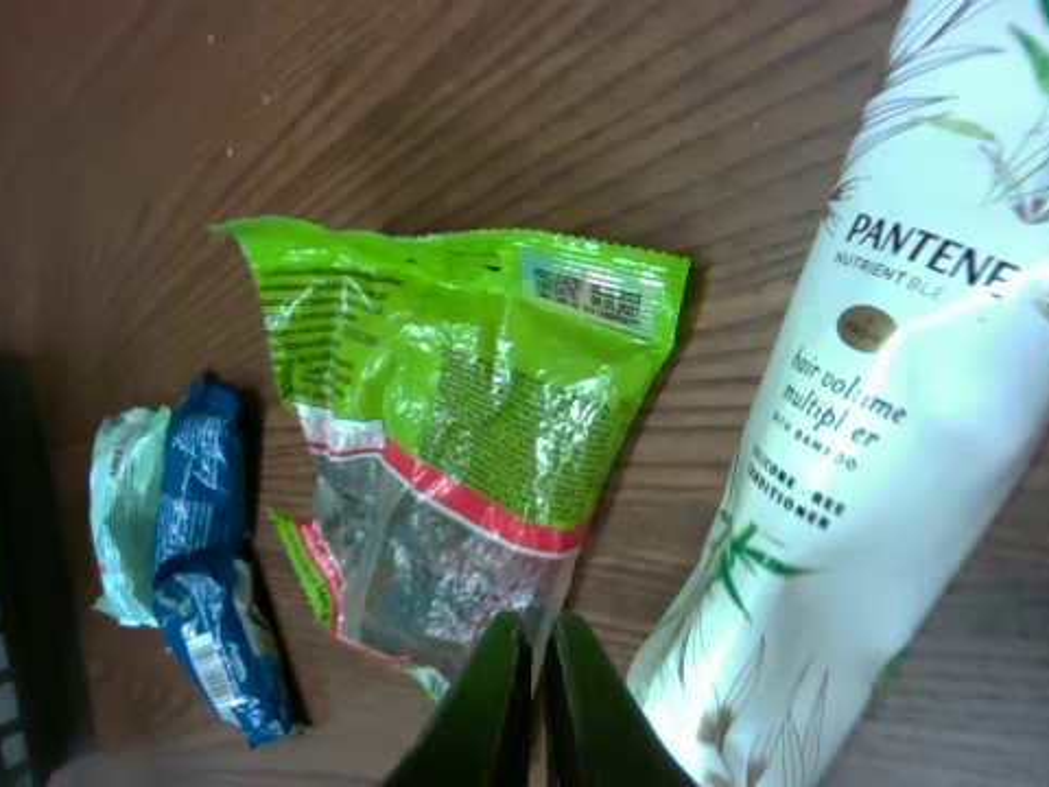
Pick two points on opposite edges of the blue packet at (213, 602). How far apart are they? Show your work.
True span ≈ 15.6 cm
Endpoints: (181, 403), (233, 724)
Span in the image = √((233 - 181)² + (724 - 403)²) = 325 px
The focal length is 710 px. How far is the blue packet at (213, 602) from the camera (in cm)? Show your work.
Depth = focal length · true span / span in the image = 710 · 15.6 / 325 = 34.1 cm
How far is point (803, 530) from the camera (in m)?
0.136
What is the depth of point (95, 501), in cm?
37.0
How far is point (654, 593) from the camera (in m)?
0.210
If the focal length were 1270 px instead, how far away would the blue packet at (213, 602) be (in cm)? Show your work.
Depth = focal length · true span / span in the image = 1270 · 15.6 / 325 = 61.0 cm
